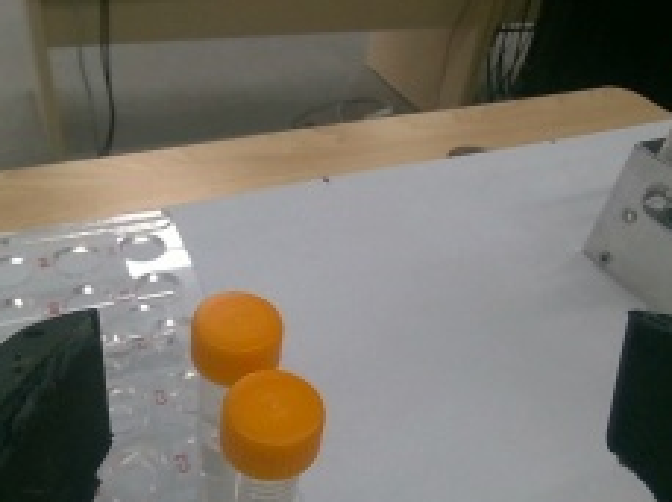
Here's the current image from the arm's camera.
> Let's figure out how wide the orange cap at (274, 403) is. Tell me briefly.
About 20 millimeters across.
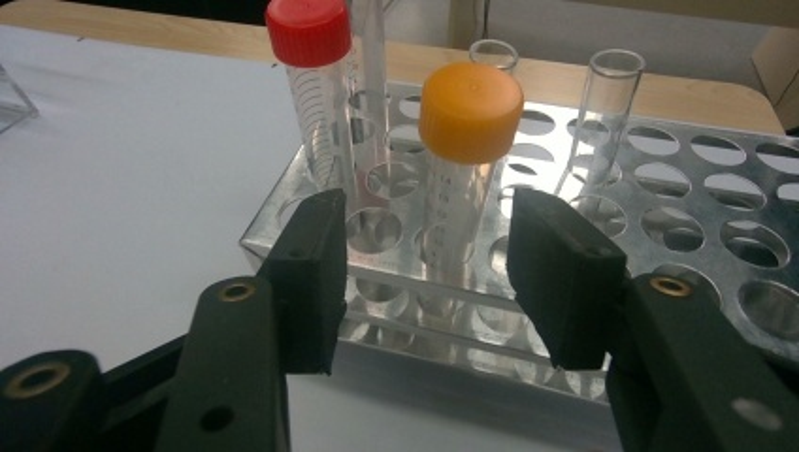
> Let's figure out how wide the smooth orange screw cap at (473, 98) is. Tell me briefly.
About 20 millimeters across.
